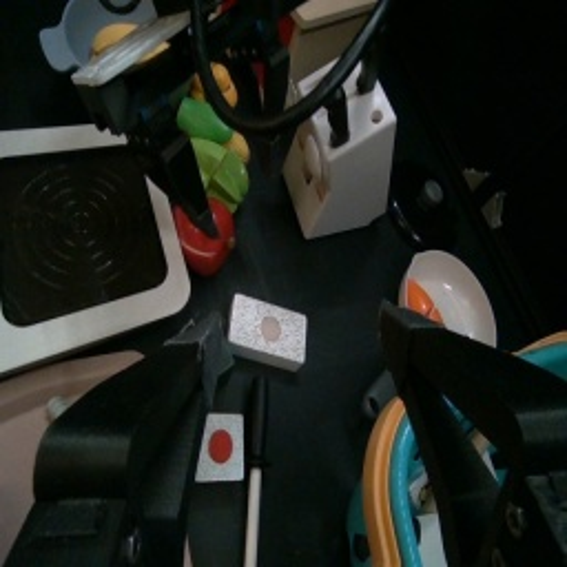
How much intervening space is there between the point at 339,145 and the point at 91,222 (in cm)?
25.1

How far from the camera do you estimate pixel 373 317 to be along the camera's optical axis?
1.387 ft

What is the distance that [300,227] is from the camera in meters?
0.439

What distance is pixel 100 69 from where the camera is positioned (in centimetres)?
19.0

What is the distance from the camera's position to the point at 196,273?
36.8 centimetres

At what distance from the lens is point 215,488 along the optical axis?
0.304 metres

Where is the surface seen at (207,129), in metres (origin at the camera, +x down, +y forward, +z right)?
(-0.131, 0.391, -0.086)

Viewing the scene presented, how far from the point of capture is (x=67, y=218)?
12.73 inches

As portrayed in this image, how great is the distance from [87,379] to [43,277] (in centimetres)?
7.6

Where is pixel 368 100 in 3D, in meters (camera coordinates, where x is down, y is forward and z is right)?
(-0.147, 0.370, 0.091)

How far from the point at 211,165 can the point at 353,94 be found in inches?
6.38

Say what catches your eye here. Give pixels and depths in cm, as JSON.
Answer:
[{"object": "starfruit", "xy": [215, 133], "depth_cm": 39.3}]

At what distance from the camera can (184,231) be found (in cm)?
35.4

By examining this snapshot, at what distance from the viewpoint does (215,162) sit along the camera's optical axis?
376 mm

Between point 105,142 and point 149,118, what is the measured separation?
0.180 meters
